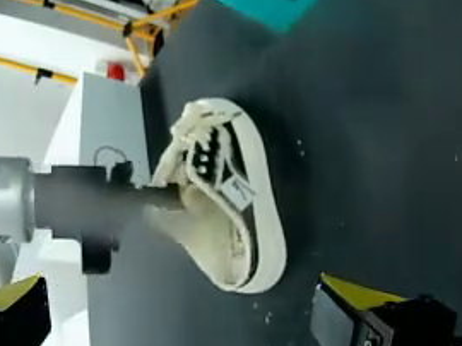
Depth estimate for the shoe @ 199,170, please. 0.39 metres
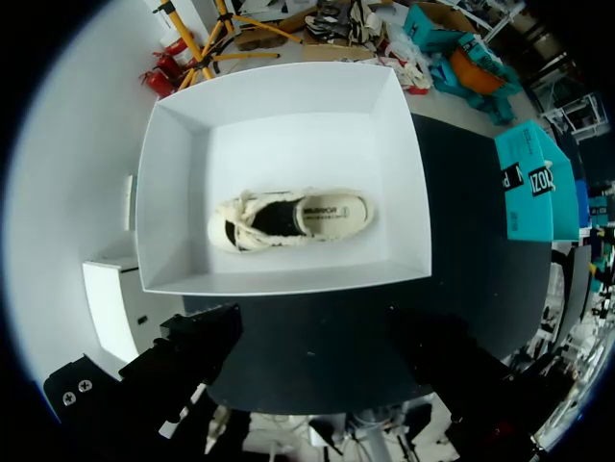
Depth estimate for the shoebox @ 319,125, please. 0.34 metres
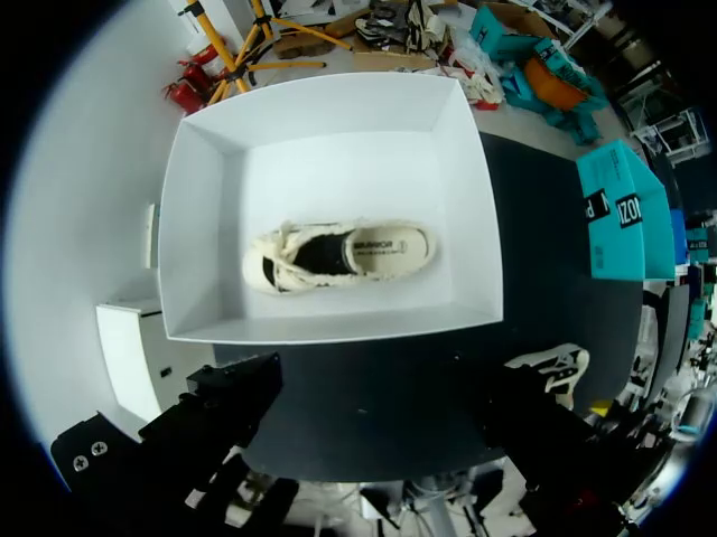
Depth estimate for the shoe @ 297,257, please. 0.28 metres
